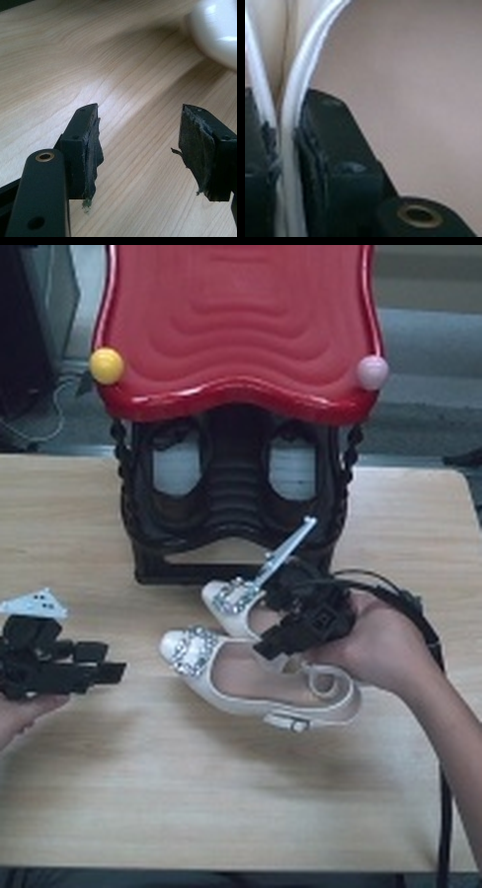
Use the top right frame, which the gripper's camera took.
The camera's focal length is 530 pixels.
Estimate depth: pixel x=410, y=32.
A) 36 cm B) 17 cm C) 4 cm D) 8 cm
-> B) 17 cm
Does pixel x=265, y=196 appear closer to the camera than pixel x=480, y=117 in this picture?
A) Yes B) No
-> A) Yes
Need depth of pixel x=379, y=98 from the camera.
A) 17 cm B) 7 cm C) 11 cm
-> A) 17 cm
